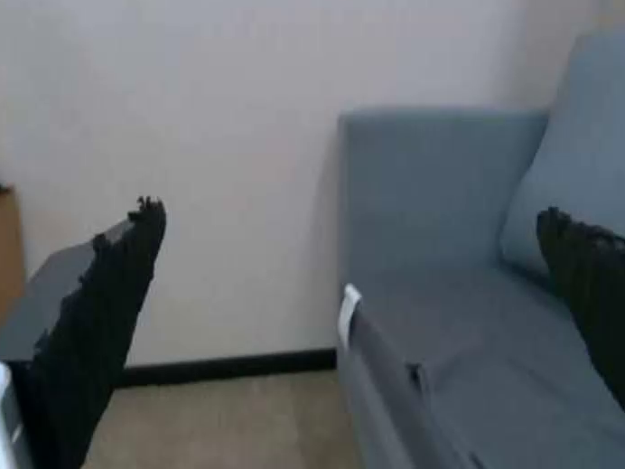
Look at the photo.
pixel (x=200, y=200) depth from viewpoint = 1196mm.
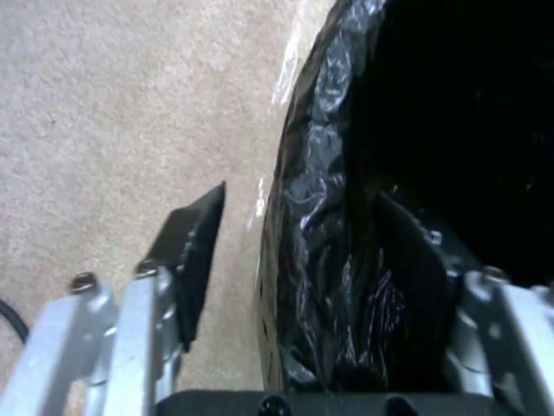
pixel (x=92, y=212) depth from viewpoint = 299mm.
